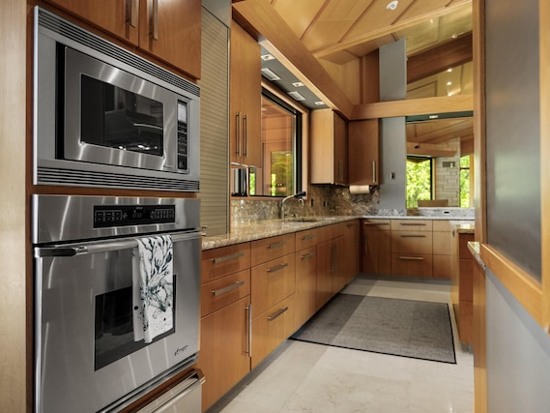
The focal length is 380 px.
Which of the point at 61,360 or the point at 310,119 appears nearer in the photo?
the point at 61,360

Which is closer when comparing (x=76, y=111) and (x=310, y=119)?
(x=76, y=111)

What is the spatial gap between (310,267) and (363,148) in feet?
9.77

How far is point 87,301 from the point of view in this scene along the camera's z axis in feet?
3.65

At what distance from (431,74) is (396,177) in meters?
1.88

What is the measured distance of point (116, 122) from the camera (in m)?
1.24

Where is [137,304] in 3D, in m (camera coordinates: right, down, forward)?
(-0.46, 0.33, 1.27)

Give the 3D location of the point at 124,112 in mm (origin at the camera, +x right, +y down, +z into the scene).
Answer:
(-508, -316, 1270)

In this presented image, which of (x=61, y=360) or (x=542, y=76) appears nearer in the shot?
(x=542, y=76)

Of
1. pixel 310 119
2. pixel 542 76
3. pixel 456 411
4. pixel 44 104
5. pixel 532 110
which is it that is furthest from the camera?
pixel 310 119

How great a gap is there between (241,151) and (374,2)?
8.51 ft

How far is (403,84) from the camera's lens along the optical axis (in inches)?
226

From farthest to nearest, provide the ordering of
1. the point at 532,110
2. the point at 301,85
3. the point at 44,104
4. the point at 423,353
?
the point at 301,85, the point at 423,353, the point at 44,104, the point at 532,110

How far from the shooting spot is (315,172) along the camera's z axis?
5.14 m

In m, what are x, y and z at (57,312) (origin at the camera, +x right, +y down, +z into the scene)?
(-0.59, 0.29, 1.02)

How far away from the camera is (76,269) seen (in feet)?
3.53

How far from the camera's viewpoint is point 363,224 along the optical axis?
215 inches

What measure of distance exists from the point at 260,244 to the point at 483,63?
4.79 ft

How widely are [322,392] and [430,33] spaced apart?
5372mm

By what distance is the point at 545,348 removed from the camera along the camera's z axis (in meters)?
0.61

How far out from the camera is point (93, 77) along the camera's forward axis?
1.15 meters

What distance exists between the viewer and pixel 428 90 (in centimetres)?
609

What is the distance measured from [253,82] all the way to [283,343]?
1.96m
